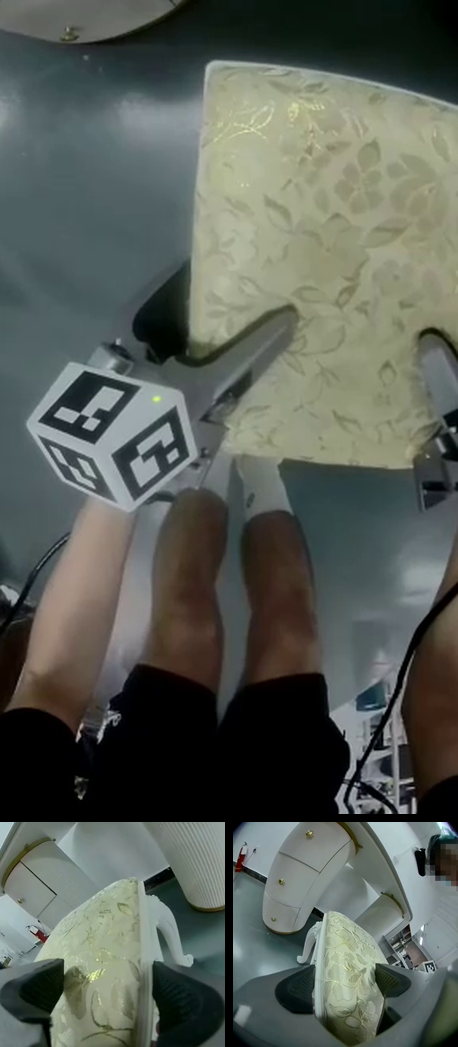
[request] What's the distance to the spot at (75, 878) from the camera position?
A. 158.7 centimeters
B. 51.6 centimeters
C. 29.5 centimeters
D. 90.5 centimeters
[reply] B
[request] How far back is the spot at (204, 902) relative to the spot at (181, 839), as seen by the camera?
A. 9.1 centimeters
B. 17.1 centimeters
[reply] B
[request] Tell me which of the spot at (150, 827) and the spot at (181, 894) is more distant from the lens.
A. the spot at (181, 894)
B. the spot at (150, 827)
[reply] A
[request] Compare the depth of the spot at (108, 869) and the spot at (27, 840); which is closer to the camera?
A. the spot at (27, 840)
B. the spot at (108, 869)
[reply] A
